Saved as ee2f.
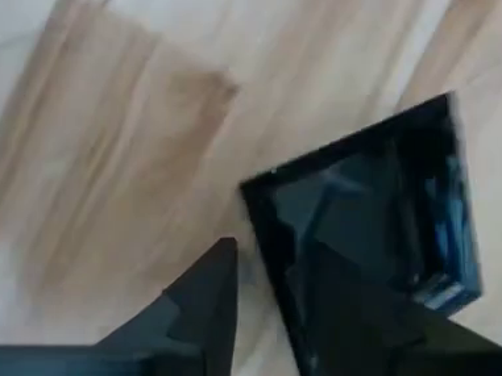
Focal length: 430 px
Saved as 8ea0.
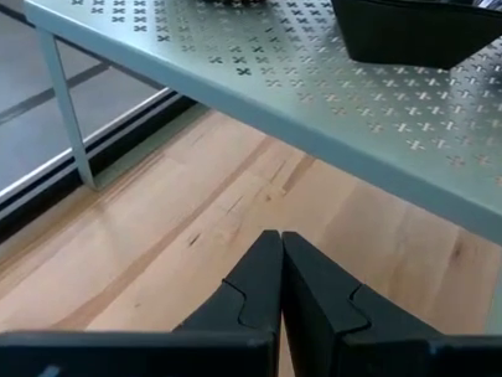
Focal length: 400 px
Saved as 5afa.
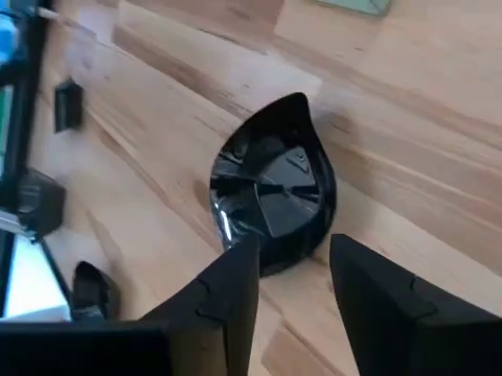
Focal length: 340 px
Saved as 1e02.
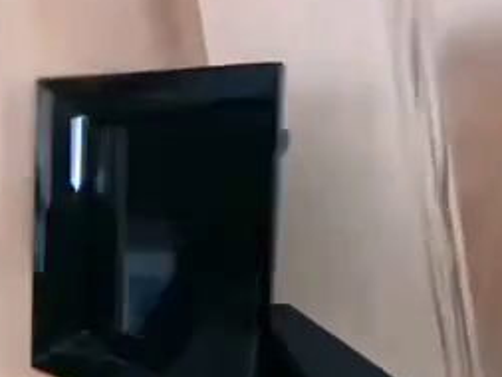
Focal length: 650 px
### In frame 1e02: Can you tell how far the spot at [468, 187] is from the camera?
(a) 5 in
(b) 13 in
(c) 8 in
a

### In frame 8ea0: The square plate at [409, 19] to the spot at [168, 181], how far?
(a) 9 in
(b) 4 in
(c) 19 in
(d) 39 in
a

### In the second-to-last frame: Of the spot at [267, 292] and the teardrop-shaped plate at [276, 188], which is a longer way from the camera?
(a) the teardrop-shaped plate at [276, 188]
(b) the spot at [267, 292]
b

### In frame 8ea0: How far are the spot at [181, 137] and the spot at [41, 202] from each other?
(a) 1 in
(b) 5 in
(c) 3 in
b

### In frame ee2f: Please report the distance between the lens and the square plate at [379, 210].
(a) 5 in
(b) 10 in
a

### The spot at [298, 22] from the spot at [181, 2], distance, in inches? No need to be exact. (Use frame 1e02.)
1 in

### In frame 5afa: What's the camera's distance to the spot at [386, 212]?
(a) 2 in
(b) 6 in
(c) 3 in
b

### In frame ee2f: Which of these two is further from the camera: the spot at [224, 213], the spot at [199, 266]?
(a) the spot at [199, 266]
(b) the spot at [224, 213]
b

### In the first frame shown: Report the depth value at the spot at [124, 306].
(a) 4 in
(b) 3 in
a

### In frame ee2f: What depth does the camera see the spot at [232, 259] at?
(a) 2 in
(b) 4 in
b

